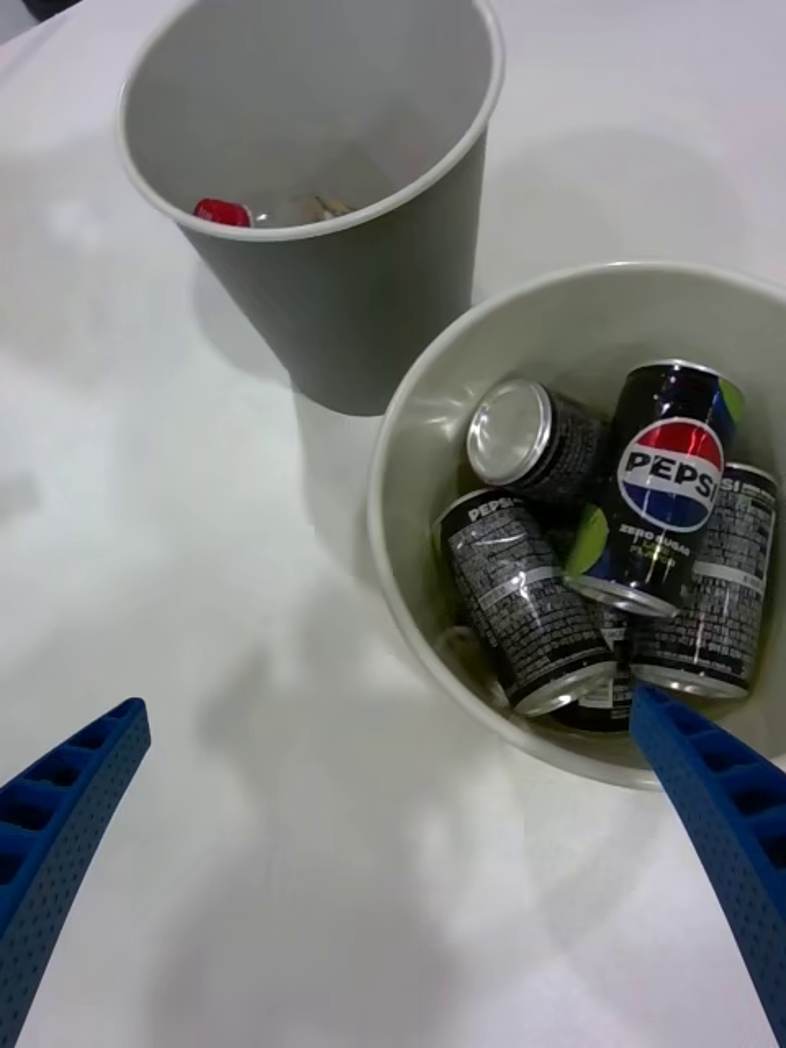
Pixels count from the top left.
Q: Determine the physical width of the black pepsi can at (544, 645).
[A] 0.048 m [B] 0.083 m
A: [A] 0.048 m
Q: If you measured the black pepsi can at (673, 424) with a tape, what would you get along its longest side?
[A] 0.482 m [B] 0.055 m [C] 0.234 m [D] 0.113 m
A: [D] 0.113 m
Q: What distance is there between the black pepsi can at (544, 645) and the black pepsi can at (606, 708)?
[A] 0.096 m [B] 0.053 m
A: [B] 0.053 m
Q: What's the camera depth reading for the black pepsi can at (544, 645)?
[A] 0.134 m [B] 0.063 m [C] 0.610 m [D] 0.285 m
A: [D] 0.285 m
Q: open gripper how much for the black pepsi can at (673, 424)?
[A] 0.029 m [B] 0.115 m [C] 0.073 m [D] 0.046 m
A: [D] 0.046 m
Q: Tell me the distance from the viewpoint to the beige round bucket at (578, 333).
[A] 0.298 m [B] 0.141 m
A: [A] 0.298 m
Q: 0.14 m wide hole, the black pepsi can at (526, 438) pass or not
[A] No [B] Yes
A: [B] Yes
